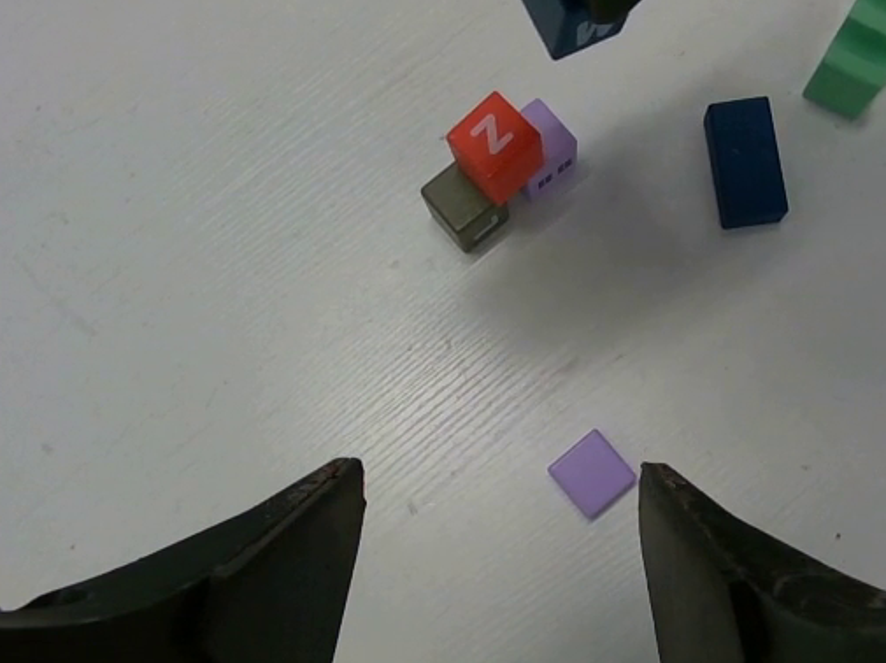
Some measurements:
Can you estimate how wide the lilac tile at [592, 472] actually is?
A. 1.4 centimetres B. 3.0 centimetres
B.
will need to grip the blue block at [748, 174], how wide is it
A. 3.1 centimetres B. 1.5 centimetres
A.
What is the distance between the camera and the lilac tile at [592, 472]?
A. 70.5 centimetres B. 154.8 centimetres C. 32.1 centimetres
C.
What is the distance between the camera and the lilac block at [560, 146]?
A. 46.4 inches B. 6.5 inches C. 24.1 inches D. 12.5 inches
D.
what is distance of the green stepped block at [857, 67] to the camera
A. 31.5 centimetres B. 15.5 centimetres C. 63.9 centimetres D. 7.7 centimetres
A.
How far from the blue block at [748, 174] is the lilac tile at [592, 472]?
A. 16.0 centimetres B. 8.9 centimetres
A.
